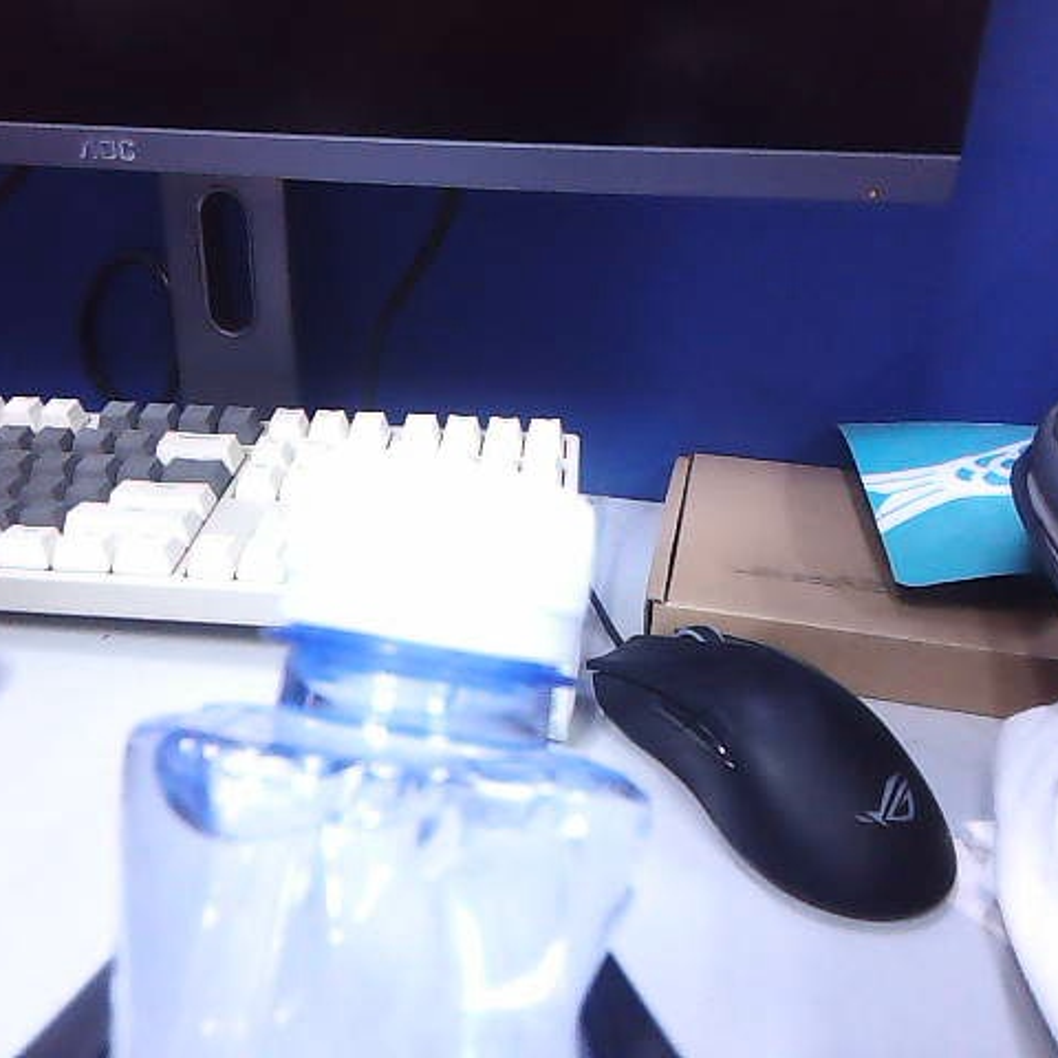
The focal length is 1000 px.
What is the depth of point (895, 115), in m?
0.329
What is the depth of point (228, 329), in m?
0.515
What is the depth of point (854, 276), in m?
0.466
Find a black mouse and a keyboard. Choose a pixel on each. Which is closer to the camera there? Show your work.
Black mouse: at (794, 770), depth ≈ 27.8 cm
Keyboard: at (25, 505), depth ≈ 40.8 cm
Depths: 27.8 < 40.8
Closer: black mouse
